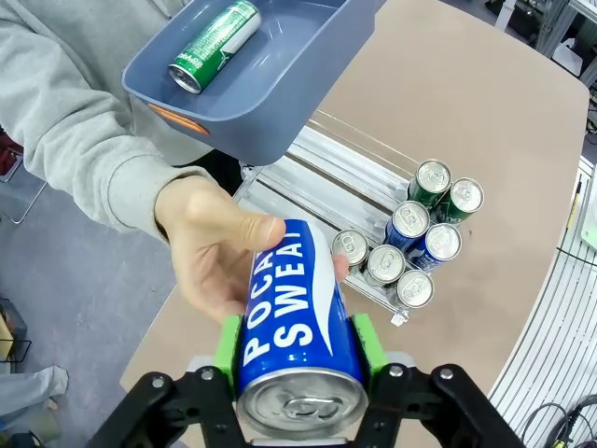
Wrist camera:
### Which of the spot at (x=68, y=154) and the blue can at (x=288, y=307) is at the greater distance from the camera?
the spot at (x=68, y=154)

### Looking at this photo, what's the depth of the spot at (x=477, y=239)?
about 55.4 centimetres

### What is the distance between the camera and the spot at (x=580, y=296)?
about 60.8 centimetres

